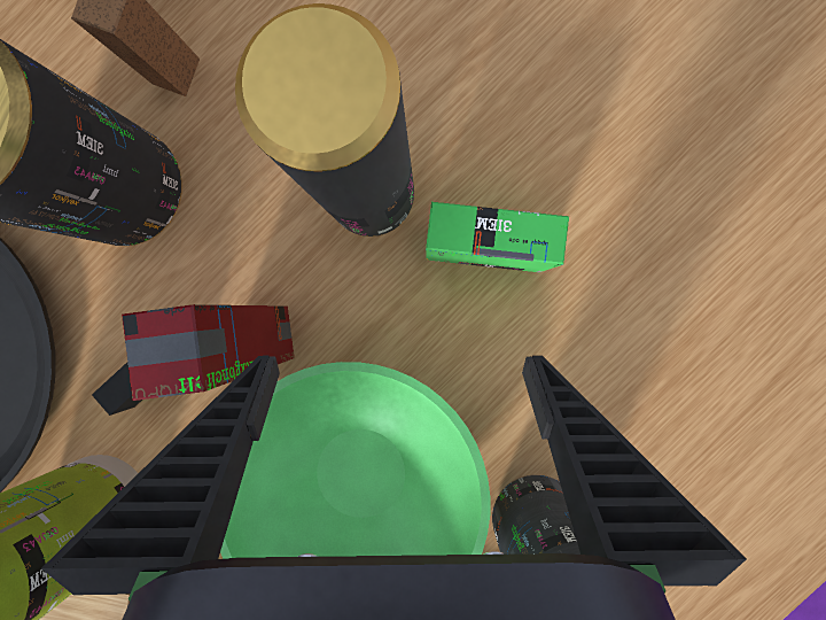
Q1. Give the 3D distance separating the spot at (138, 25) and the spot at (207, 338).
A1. 17.4 cm

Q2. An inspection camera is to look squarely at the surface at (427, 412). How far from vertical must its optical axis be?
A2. 48 degrees

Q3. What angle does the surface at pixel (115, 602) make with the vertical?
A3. 90 degrees

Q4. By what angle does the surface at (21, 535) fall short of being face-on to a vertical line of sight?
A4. 90 degrees

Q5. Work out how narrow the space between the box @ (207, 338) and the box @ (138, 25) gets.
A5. 13.9 cm

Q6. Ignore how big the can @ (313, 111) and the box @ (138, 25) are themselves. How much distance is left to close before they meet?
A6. 10.6 cm

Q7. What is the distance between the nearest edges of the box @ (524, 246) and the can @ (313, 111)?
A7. 1.4 cm

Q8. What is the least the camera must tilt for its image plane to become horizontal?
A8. 2 degrees

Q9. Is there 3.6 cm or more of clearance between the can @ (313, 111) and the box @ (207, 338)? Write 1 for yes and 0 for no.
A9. 1

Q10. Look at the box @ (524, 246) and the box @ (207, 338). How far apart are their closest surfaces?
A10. 9.1 cm

